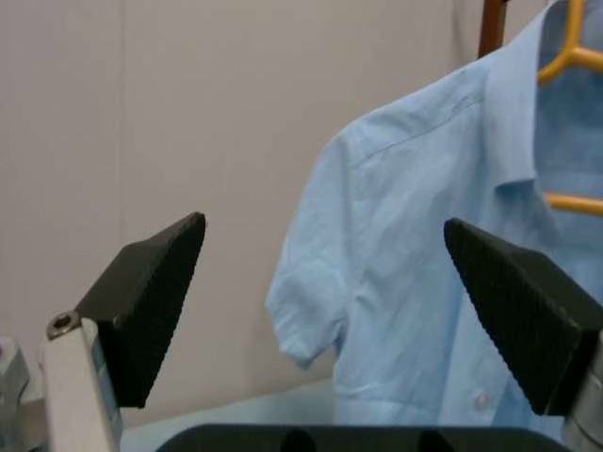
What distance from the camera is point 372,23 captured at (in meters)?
0.705

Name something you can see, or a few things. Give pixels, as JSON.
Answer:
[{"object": "sleeve", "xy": [320, 311]}]

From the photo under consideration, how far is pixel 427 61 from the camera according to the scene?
0.789 metres
